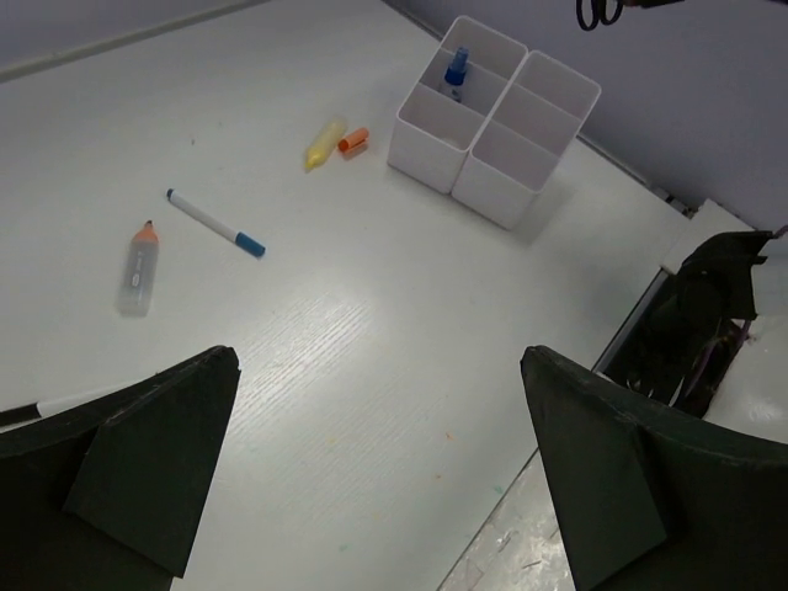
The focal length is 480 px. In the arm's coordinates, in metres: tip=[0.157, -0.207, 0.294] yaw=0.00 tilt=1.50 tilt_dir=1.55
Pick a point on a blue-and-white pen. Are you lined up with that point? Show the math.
Blue-and-white pen: pixel (239, 239)
Where the gripper would land if lowered vertically: (317, 524)
Offset right in the image ≈ -0.103 m
Offset up in the image ≈ 0.262 m
Image right, in the arm's axes = (cos(yaw), sin(yaw)) = (cos(0.00), sin(0.00)) = (1.000, 0.000)
Image up, in the arm's axes = (-sin(yaw), cos(yaw)) = (0.000, 1.000)
Move = offset right · image right + offset up · image up = -0.103 · (1.000, 0.000) + 0.262 · (0.000, 1.000) = (-0.103, 0.262) m
New position = tip + move = (0.157, -0.207) + (-0.103, 0.262) = (0.054, 0.055) m
Length of the move = √((-0.103)² + 0.262²) = 0.282 m
Lined up (within 0.02 m)? 0.282 ≥ 0.02, so no
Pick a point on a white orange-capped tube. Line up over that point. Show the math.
White orange-capped tube: pixel (143, 251)
Where the gripper would land if lowered vertically: (317, 524)
Offset right in the image ≈ -0.187 m
Offset up in the image ≈ 0.229 m
Image right, in the arm's axes = (cos(yaw), sin(yaw)) = (cos(0.00), sin(0.00)) = (1.000, 0.000)
Image up, in the arm's axes = (-sin(yaw), cos(yaw)) = (0.000, 1.000)
Move = offset right · image right + offset up · image up = -0.187 · (1.000, 0.000) + 0.229 · (0.000, 1.000) = (-0.187, 0.229) m
New position = tip + move = (0.157, -0.207) + (-0.187, 0.229) = (-0.030, 0.022) m
Length of the move = √((-0.187)² + 0.229²) = 0.296 m
Lined up before the move (within 0.02 m)? 0.296 ≥ 0.02, so no
